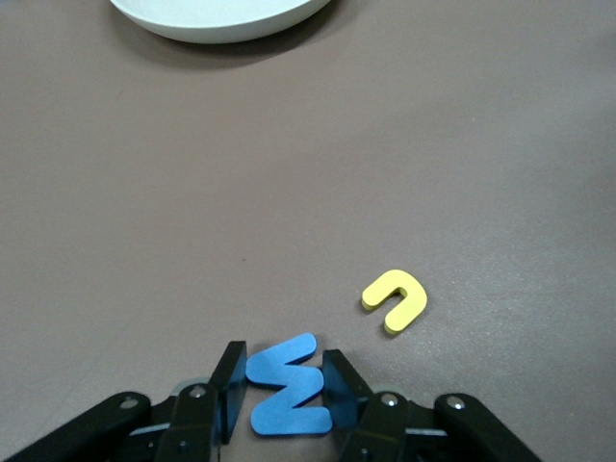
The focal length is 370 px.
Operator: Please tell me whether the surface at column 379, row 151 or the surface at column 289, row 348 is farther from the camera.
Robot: the surface at column 379, row 151
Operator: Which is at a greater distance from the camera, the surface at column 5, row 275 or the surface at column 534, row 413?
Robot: the surface at column 5, row 275
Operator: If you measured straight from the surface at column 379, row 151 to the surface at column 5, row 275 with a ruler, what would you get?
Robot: 20.6cm
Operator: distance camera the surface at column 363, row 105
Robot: 22.5cm
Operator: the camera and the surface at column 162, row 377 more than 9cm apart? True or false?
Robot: true
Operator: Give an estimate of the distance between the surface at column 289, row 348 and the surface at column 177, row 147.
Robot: 13.8cm
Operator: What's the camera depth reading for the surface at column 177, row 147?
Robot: 22.0cm
